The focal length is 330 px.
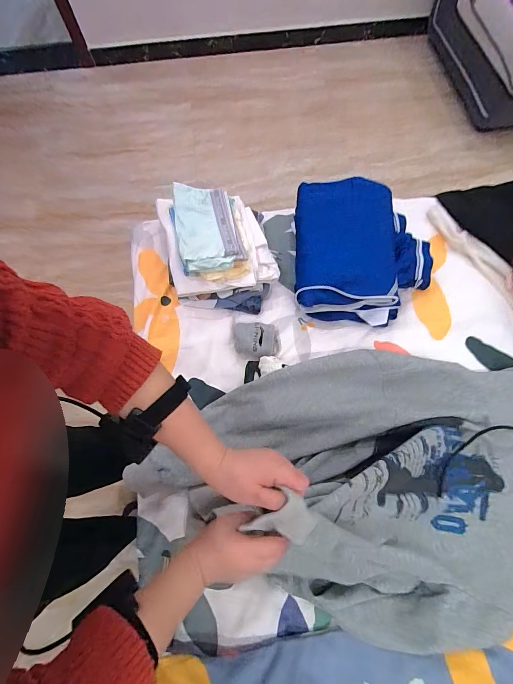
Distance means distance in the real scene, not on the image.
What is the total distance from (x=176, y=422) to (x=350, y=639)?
0.49 m

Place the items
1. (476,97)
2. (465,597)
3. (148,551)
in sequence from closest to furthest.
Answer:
(465,597) → (148,551) → (476,97)

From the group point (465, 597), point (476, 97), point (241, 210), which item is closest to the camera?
point (465, 597)

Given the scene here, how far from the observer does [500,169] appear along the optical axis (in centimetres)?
171.9

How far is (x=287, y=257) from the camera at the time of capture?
2.711 feet

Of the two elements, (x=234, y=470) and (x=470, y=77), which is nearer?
(x=234, y=470)

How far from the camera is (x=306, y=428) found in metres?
0.64

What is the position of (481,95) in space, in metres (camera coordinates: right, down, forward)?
(1.270, -1.392, 1.861)

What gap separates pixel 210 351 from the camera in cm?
72.8

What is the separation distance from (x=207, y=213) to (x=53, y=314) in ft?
1.68

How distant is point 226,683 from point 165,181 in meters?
1.89

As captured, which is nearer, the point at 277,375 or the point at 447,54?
the point at 277,375

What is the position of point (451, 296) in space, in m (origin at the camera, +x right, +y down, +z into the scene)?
(0.452, -0.106, 0.766)

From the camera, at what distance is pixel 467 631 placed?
50.2 cm

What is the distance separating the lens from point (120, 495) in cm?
114.5

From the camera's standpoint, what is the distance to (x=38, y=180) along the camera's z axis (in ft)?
5.81

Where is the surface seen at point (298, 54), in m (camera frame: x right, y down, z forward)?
(0.288, -1.959, 2.246)

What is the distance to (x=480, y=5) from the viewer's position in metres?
1.74

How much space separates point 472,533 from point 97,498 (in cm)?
109.9

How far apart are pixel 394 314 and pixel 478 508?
404mm

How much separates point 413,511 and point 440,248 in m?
0.62

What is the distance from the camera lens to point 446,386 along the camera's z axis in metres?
0.68
